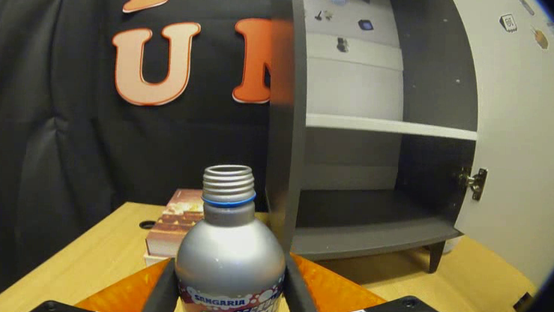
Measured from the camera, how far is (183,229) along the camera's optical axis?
372mm

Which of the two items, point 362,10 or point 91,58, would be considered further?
point 91,58

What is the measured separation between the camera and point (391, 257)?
1.579 feet

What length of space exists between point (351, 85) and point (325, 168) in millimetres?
243

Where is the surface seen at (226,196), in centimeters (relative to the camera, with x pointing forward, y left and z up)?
(10.9, 2.3, -2.2)

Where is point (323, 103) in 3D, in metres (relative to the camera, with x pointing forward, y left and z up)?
(0.564, -0.116, 0.141)

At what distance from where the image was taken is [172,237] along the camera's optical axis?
344 mm

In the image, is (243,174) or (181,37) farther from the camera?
(181,37)

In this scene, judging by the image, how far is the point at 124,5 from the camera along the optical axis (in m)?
0.592

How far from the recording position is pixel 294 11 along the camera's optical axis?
25.2 cm

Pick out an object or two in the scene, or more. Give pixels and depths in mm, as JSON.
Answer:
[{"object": "wooden bench", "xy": [88, 268], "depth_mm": 328}, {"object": "pale shelf", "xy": [387, 126], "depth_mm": 296}, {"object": "bottle", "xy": [230, 283], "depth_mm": 96}]

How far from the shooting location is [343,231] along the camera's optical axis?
0.374m

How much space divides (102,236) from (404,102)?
909 mm

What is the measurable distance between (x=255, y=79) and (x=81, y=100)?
0.657m

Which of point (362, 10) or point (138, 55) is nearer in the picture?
point (362, 10)

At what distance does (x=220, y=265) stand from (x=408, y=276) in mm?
502

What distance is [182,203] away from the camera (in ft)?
1.569

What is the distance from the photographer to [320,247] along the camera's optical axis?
0.323 meters
